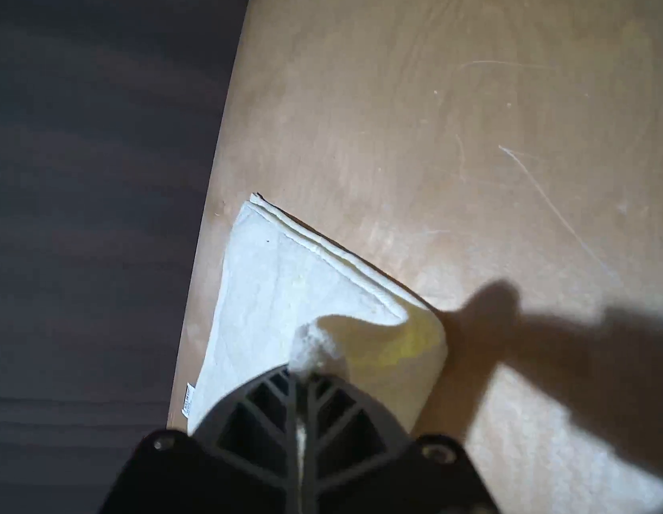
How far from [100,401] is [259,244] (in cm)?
110.2

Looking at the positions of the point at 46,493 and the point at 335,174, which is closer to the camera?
the point at 335,174

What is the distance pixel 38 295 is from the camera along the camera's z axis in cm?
92.8

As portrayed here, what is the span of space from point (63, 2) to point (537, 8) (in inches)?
41.77

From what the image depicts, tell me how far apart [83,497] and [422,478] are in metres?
1.588

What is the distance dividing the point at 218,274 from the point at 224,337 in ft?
0.358

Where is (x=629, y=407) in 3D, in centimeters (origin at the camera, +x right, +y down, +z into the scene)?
(8.5, 4.2, 10.1)

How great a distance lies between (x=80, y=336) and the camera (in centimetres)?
101.3

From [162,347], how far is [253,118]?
3.103 feet

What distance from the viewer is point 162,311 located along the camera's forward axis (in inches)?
43.51

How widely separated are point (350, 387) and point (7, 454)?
146.0 centimetres

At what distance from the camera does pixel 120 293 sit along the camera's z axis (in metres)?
1.032

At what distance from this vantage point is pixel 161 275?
1.074 metres

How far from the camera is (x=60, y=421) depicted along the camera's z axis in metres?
1.043

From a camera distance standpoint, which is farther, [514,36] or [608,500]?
[514,36]

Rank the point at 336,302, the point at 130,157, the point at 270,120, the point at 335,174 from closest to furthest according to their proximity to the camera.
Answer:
the point at 336,302
the point at 335,174
the point at 270,120
the point at 130,157

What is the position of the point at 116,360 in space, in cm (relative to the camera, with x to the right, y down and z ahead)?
(-63.9, 31.2, 108.1)

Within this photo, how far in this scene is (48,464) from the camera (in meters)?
1.058

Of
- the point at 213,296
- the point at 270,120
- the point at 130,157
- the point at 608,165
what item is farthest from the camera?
the point at 130,157

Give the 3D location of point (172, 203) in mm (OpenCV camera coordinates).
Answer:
(-435, -147, 1027)

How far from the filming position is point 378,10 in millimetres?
234

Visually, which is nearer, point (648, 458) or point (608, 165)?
point (648, 458)

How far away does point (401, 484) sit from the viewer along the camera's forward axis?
0.223ft
